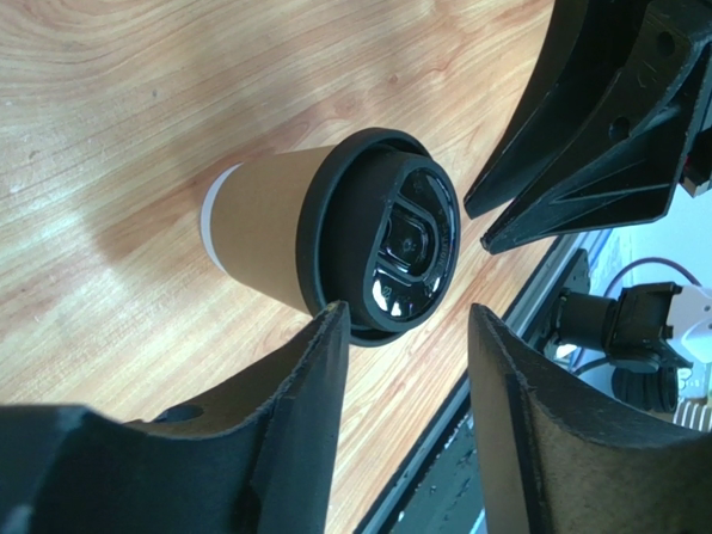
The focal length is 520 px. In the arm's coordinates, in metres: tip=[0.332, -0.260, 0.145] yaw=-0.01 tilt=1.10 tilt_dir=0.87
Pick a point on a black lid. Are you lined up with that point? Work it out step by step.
Black lid: pixel (380, 212)
Where the gripper would land if lowered straight down: (169, 266)
Offset right in the picture ~ 0.019 m
Offset up in the picture ~ 0.028 m
Picture right, in the arm's axes = (cos(yaw), sin(yaw)) = (cos(-0.01), sin(-0.01)) = (1.000, -0.010)
Picture up, in the arm's axes = (-sin(yaw), cos(yaw)) = (0.010, 1.000)
Move = offset right * picture right + offset up * picture up = 0.019 * (1.000, -0.010) + 0.028 * (0.010, 1.000) = (0.019, 0.028) m
Target = tip + move = (0.332, -0.260) + (0.019, 0.028) = (0.351, -0.232) m
Length of the move = sqrt(0.019**2 + 0.028**2) = 0.034 m
Lined up (within 0.02 m)? 0.034 >= 0.02, so no
